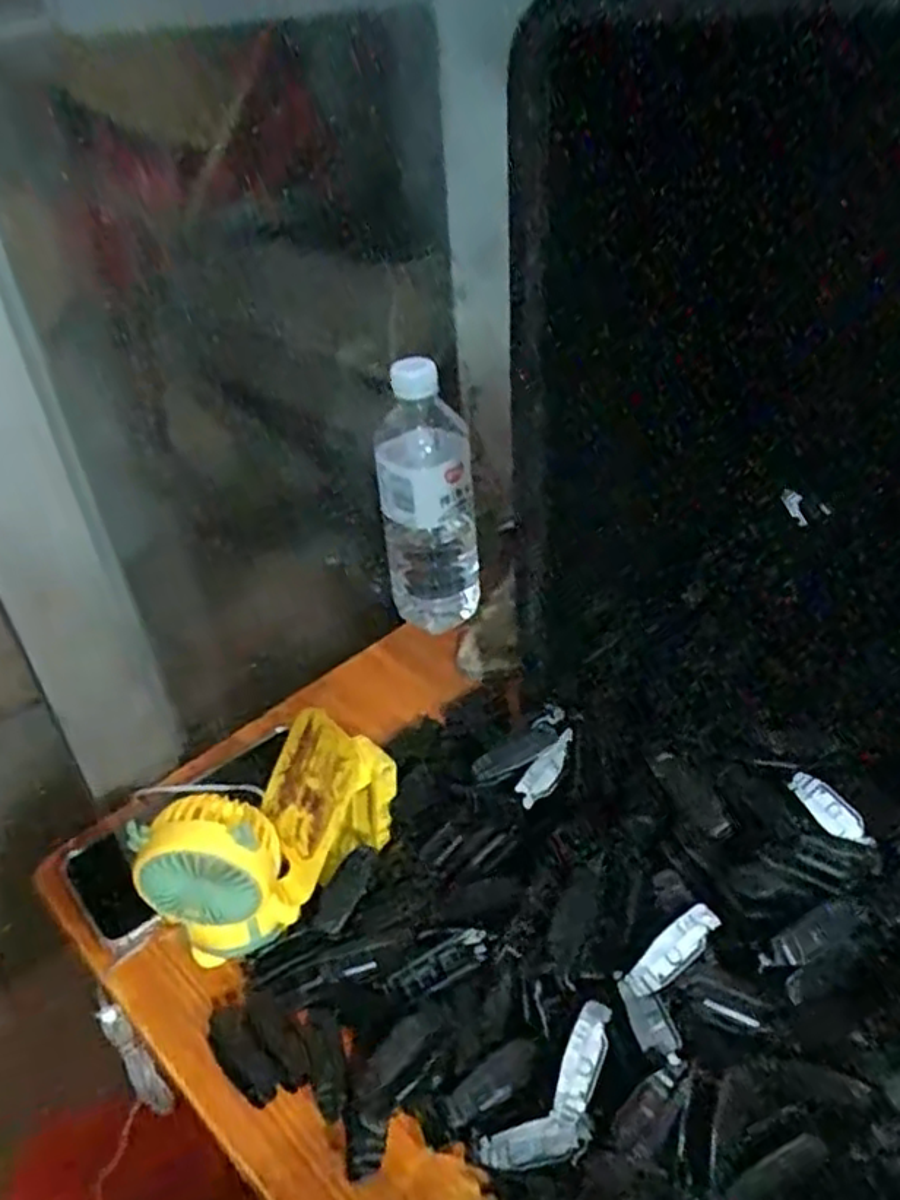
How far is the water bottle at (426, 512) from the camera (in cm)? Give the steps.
Endpoints: (414, 357), (436, 635)
True size ≈ 21.2 cm
Size in pixels = sqrt((436 - 414)^2 + (635 - 357)^2) = 279 px
Focal length ≈ 850 px
Distance from the camera = focal length * true size / size in pixels = 850 * 21.2 / 279 = 64.6 cm
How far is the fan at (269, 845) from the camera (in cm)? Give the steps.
Endpoints: (154, 913), (392, 758)
True size ≈ 15.2 cm
Size in pixels = sqrt((392 - 154)^2 + (913 - 758)^2) = 284 px
Distance from the camera = focal length * true size / size in pixels = 850 * 15.2 / 284 = 45.5 cm
